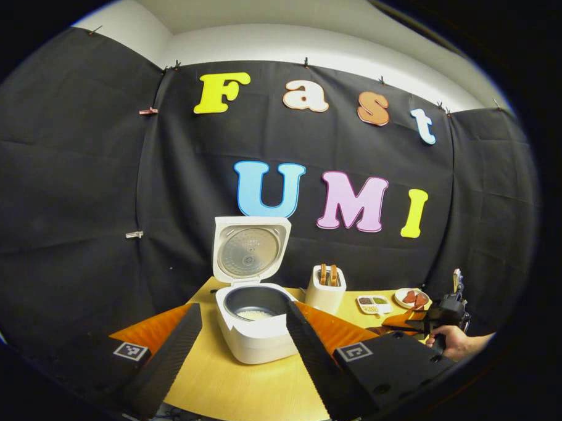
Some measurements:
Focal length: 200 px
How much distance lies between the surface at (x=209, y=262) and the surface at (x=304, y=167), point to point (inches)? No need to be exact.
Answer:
Approximately 28 inches.
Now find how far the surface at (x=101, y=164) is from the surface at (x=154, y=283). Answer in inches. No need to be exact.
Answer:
It's about 30 inches.
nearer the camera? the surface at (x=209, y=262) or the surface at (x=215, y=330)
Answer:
The surface at (x=215, y=330) is closer.
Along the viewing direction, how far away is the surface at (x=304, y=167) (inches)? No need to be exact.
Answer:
Approximately 36 inches.
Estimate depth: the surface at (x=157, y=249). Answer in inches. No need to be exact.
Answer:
I'd say 34 inches.
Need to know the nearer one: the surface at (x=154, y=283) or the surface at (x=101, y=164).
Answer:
I'd say the surface at (x=101, y=164).
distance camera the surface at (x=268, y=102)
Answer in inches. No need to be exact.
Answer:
The camera is 34 inches from the surface at (x=268, y=102).
